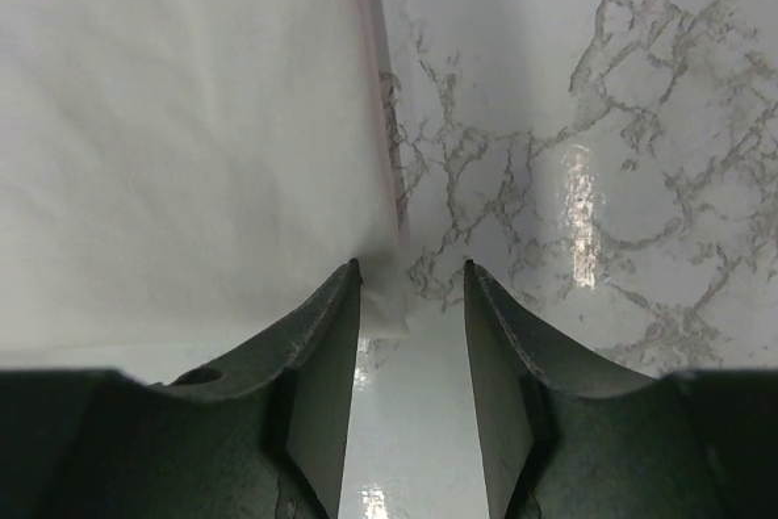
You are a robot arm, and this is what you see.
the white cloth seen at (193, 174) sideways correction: 67 mm to the left
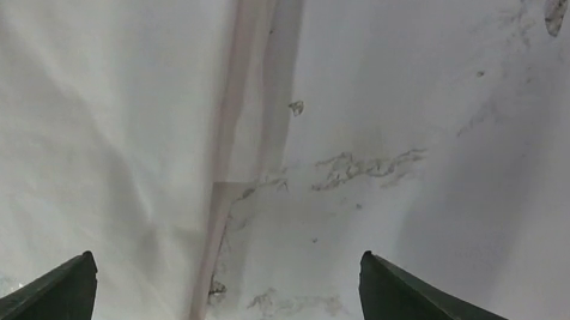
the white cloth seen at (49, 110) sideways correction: 66 mm to the left
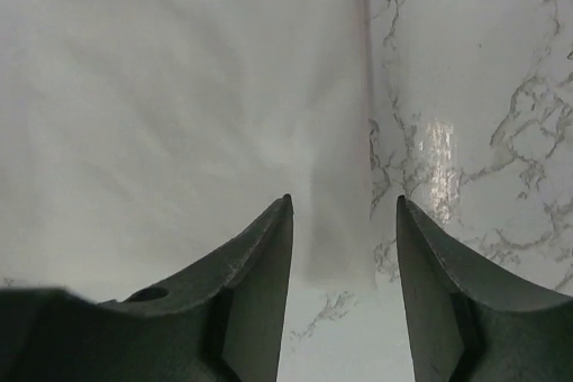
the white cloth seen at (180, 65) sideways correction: 68 mm to the left
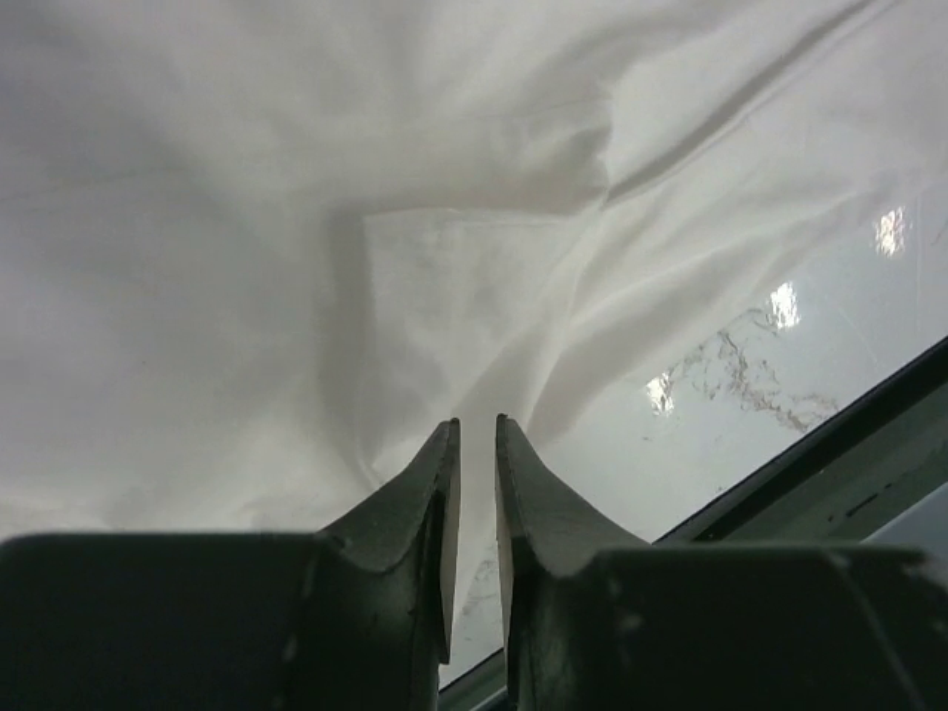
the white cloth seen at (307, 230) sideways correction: 46 mm to the left
